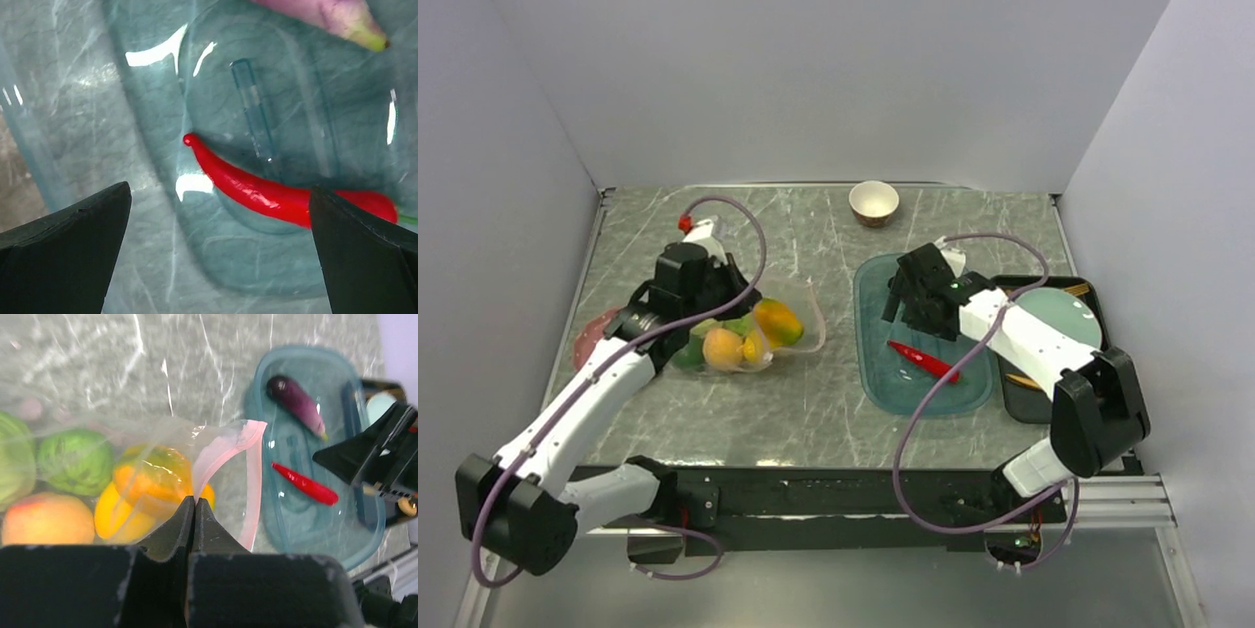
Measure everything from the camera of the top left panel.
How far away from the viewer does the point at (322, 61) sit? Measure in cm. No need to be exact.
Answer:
21
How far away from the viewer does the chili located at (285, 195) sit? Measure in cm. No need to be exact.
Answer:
21
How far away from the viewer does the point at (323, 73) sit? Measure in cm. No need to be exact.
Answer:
21
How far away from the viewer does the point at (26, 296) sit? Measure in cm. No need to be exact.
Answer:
8
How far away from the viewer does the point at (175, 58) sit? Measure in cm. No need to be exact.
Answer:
23
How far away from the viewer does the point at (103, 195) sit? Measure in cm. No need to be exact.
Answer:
13
